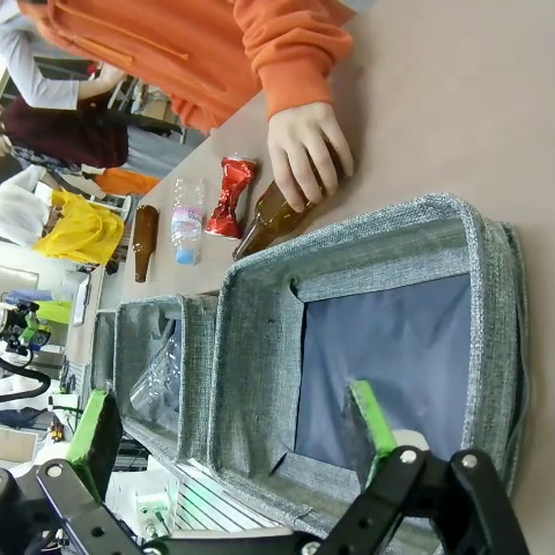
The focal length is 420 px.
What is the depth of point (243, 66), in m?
0.658
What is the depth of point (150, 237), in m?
0.996
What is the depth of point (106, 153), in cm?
214.0
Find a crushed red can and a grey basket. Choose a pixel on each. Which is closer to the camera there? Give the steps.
Crushed red can: pixel (239, 170), depth ~ 58.8 cm
Grey basket: pixel (430, 237), depth ~ 27.6 cm
Depths: 27.6 < 58.8
Closer: grey basket
